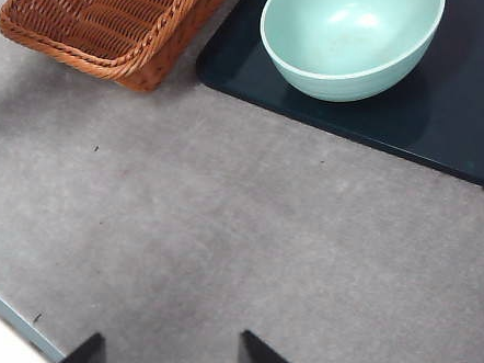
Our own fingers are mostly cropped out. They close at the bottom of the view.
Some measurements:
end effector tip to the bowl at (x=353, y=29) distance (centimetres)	36
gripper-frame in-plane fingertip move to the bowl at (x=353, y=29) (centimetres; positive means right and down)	14, -8
